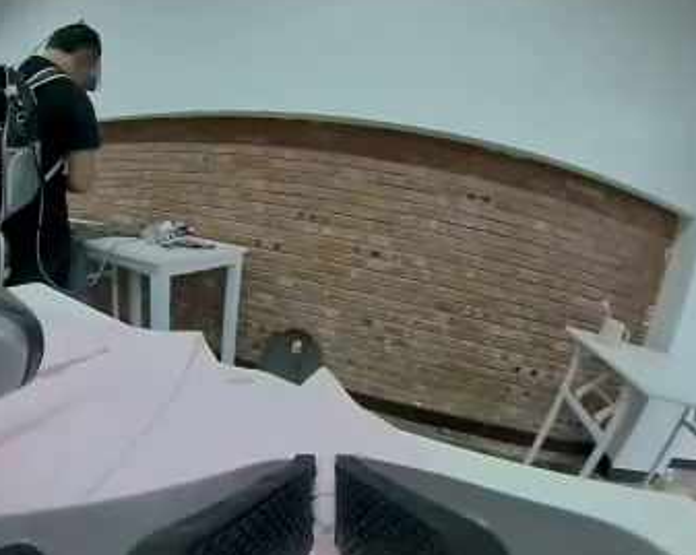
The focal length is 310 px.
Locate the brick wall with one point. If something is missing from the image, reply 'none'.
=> x=482, y=289
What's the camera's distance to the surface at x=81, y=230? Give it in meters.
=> about 1.12m
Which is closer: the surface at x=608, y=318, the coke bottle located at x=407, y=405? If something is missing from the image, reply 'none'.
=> none
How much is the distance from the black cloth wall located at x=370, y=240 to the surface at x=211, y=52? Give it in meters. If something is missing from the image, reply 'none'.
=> none
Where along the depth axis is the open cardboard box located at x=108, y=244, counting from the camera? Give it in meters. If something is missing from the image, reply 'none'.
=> none
